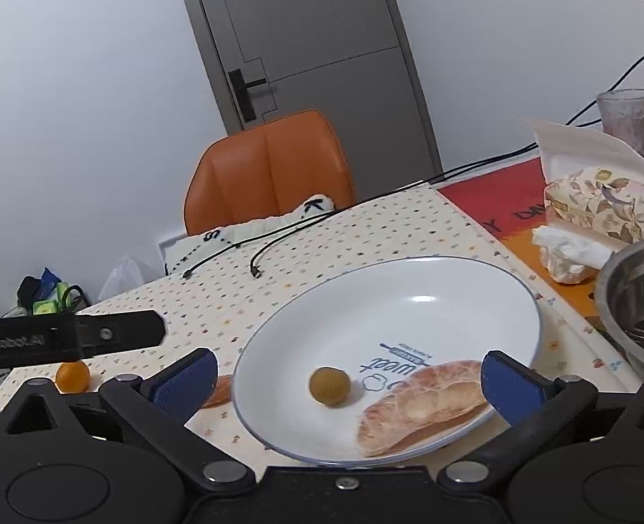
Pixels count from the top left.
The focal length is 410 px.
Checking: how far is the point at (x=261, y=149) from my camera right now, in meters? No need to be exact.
1.05 meters.
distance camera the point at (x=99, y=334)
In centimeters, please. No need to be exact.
About 17 centimeters.
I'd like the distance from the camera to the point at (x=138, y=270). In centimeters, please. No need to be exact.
It's about 170 centimeters away.
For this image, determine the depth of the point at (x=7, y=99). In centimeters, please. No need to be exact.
Depth: 151 centimeters.
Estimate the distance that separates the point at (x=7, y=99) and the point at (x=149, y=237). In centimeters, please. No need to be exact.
Estimated: 109 centimeters.
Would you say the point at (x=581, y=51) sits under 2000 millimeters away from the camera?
yes
